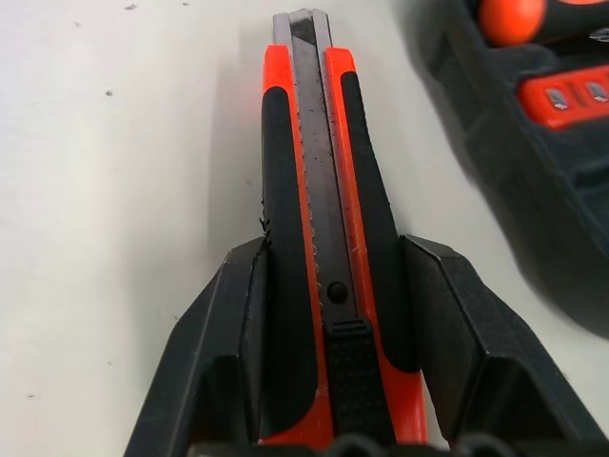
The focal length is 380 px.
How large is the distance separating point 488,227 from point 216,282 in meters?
0.079

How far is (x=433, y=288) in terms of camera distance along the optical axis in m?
0.077

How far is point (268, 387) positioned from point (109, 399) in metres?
0.039

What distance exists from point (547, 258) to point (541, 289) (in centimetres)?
1.2

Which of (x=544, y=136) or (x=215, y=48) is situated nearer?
(x=544, y=136)

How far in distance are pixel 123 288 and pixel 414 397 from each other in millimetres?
75

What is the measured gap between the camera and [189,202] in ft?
0.342

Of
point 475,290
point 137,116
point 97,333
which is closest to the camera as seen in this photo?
point 475,290

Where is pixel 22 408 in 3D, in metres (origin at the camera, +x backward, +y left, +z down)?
(-0.084, 0.064, 0.041)

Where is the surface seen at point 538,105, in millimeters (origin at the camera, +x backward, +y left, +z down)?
(-105, -66, -35)

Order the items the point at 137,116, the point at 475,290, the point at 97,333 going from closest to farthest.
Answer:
the point at 475,290, the point at 97,333, the point at 137,116

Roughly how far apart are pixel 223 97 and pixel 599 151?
10.9cm

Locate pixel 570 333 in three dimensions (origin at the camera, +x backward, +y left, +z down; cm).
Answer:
(-10.0, -7.2, 2.8)

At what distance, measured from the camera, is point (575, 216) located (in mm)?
88

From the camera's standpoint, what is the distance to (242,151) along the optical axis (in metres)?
0.109

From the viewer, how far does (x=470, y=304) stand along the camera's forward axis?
0.066 meters

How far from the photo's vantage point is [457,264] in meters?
0.077

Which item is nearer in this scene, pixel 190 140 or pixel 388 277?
pixel 388 277

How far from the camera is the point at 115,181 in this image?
10.7cm

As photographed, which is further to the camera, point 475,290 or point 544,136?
point 544,136

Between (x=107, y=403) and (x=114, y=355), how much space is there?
0.011m

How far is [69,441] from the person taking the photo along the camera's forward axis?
0.269 ft

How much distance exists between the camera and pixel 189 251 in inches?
3.89
